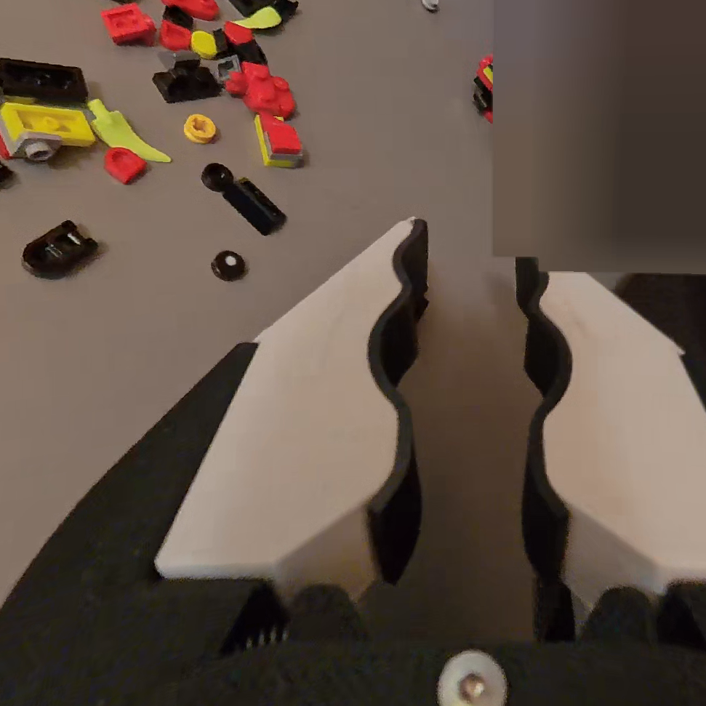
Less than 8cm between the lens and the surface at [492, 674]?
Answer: yes
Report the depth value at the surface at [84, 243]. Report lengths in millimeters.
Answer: about 147mm
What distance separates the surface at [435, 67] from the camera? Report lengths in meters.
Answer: about 0.238m
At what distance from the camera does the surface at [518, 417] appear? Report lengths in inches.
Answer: about 7.9in
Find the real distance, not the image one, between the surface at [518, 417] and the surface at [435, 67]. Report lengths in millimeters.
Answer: about 152mm
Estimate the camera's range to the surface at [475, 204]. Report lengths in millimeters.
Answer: about 223mm
